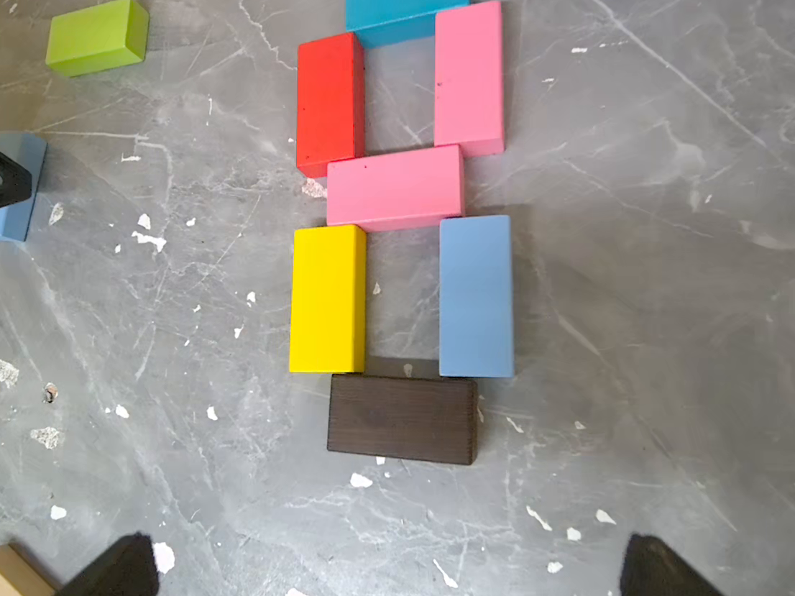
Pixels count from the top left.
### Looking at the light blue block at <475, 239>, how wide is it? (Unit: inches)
1.1 inches, roughly.

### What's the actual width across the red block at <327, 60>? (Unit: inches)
About 1.2 inches across.

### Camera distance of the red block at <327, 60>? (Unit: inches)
The red block at <327, 60> sits about 9.0 inches away.

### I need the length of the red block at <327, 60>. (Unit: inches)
around 2.3 inches

